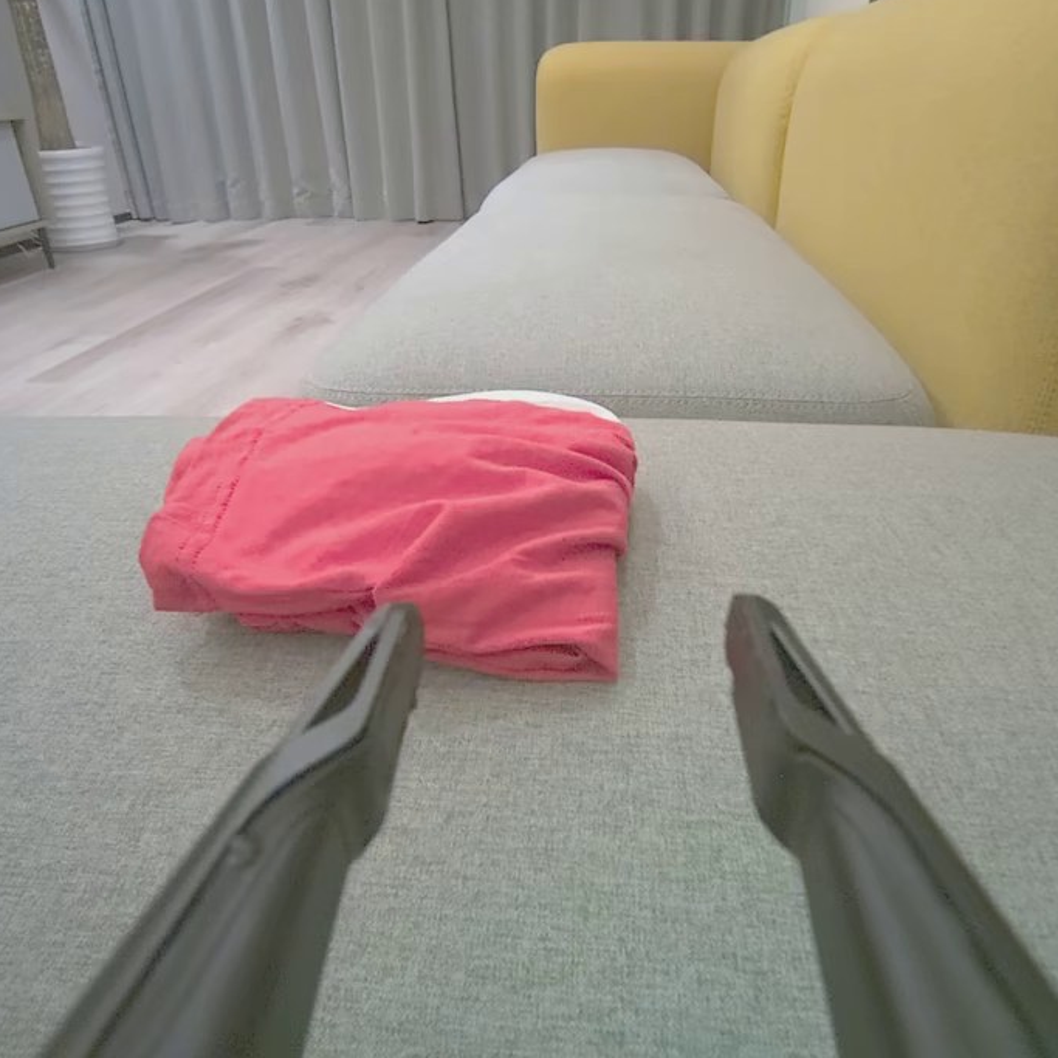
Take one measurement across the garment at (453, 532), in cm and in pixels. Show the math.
Physical size ≈ 15.9 cm
Opposite edges: (164, 500), (621, 551)
Apparent size = √((621 - 164)² + (551 - 500)²) = 460 px
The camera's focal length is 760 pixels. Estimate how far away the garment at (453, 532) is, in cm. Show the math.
Distance from the camera = focal length · physical size / apparent size = 760 · 15.9 / 460 = 26.3 cm
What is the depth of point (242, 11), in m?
3.236
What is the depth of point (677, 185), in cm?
160.9
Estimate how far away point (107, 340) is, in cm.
192.8
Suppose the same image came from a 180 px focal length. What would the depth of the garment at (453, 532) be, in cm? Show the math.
Distance from the camera = focal length · physical size / apparent size = 180 · 15.9 / 460 = 6.2 cm
